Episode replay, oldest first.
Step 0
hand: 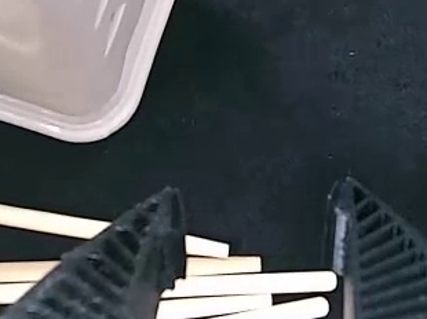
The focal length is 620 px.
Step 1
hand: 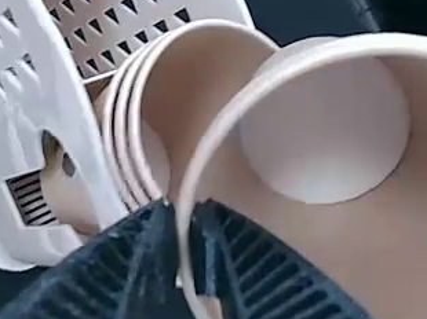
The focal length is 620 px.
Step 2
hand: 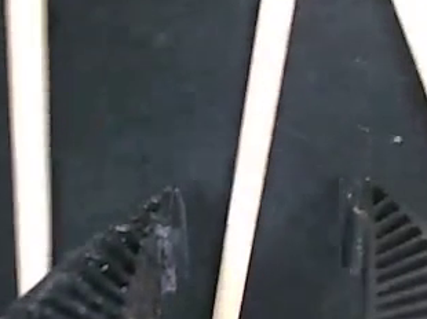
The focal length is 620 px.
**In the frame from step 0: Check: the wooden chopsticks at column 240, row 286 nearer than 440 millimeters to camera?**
yes

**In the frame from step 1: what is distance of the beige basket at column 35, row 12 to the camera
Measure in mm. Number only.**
189

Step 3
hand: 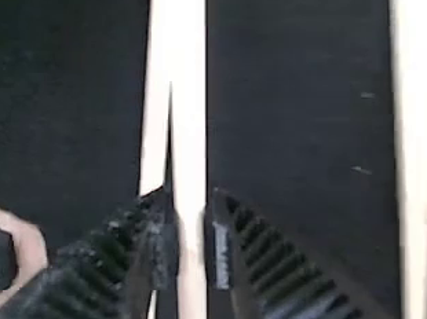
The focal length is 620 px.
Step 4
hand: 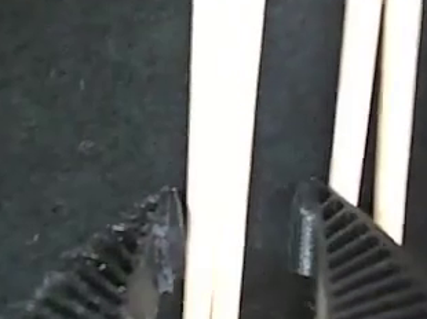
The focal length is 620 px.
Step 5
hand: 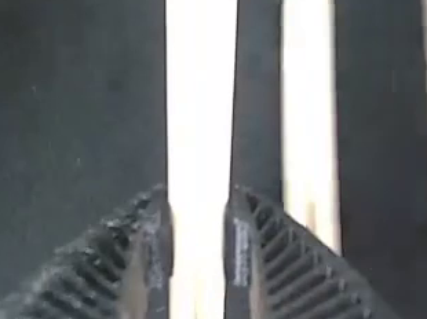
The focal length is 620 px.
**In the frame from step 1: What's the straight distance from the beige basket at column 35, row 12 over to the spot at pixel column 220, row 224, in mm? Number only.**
102

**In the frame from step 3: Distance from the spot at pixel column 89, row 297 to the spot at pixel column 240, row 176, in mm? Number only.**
74

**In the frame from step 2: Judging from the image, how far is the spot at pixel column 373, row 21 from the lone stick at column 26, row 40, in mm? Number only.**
66

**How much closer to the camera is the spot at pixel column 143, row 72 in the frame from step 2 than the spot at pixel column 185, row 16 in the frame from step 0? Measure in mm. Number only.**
82

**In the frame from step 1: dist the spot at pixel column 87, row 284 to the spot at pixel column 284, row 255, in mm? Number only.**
34

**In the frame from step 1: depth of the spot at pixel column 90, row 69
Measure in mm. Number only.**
325

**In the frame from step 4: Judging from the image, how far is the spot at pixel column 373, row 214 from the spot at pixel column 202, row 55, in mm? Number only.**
50

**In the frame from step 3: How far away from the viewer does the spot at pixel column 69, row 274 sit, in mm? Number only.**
105

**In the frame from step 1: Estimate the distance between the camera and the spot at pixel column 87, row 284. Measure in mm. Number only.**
106

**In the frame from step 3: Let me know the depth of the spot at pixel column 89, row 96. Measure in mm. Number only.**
156

